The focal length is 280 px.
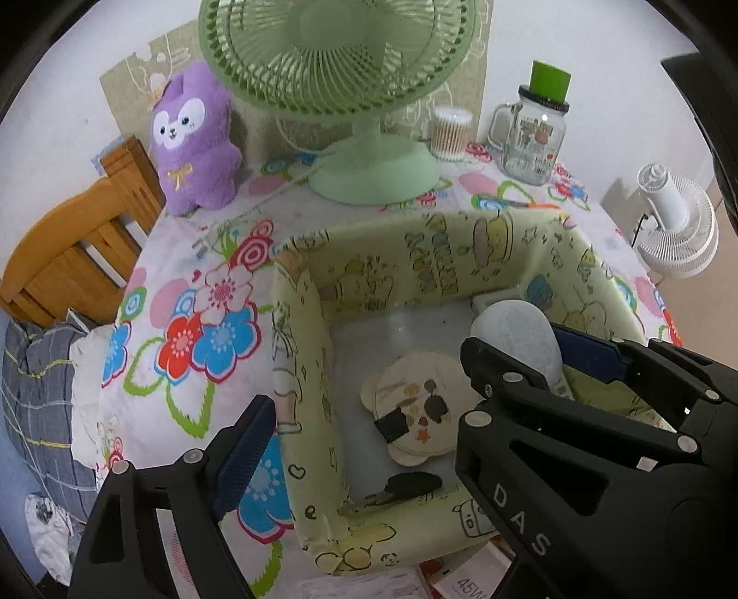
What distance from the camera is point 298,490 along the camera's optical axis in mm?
86

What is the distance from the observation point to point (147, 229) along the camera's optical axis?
1.245 ft

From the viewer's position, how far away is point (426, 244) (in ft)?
0.524

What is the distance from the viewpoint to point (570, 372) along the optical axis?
17.0 cm

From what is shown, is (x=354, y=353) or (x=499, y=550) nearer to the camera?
(x=499, y=550)

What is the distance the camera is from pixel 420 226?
0.150 m

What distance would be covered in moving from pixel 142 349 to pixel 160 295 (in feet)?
0.227

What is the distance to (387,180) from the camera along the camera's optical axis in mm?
305

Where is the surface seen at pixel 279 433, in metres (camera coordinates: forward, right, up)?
(0.096, -0.035, -0.042)

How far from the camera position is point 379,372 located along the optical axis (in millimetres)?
189

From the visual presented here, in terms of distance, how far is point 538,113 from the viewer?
23.6 centimetres

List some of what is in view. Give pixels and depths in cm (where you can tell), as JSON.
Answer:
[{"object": "wooden chair", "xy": [78, 249]}, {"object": "yellow-green fabric storage box", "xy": [304, 349], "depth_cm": 13.3}, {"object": "round bear-shaped coaster", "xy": [415, 406], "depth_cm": 17.5}]

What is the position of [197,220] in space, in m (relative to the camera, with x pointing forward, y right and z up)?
(0.321, -0.244, 0.142)

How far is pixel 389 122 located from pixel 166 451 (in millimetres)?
507

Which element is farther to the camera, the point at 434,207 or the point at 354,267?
the point at 434,207

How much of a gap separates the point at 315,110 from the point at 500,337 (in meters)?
0.229

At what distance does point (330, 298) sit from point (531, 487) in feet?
0.531

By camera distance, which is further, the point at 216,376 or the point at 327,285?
the point at 216,376
